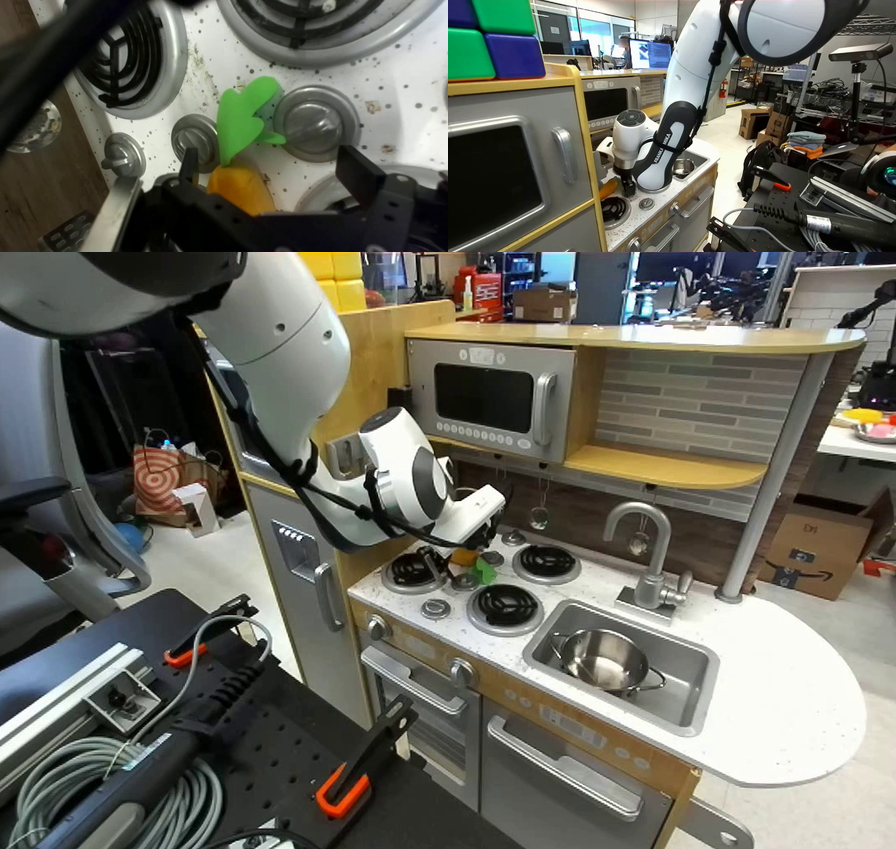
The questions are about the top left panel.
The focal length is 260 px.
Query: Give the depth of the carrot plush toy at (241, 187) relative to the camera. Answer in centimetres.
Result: approx. 17.3 cm
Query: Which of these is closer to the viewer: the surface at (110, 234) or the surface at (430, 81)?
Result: the surface at (110, 234)
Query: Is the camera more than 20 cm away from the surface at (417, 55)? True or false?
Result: false
